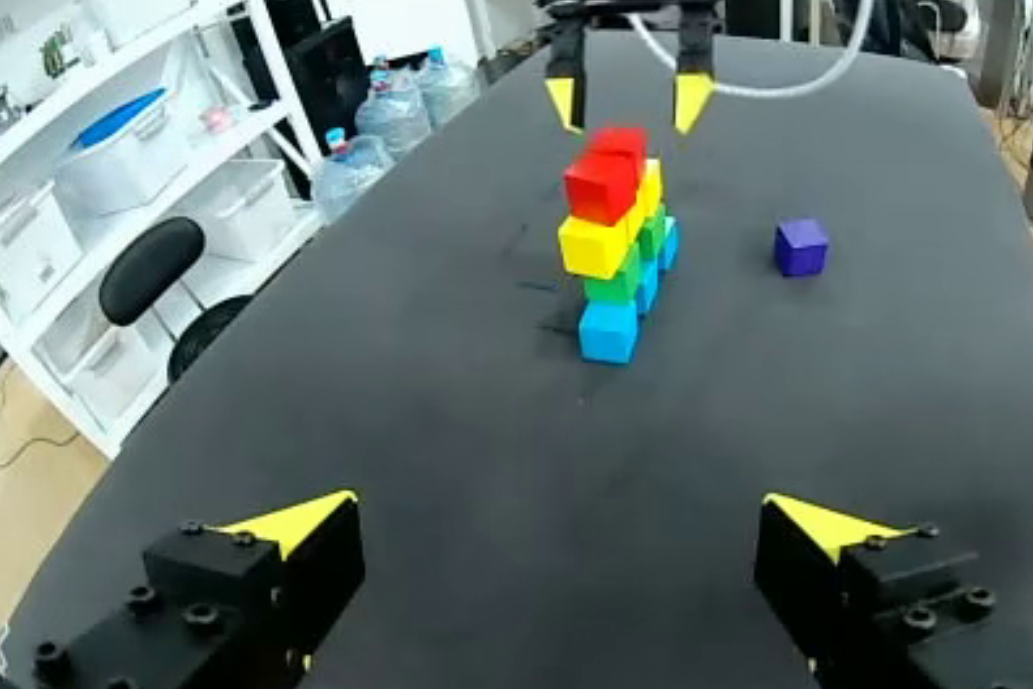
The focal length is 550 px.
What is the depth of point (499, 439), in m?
0.328
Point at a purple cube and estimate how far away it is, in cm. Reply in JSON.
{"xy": [802, 238], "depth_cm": 37.2}
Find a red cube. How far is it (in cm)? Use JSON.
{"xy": [598, 183], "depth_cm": 30.1}
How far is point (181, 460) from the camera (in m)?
0.343
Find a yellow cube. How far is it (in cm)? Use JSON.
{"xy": [593, 249], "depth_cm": 31.4}
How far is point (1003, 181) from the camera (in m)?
0.434
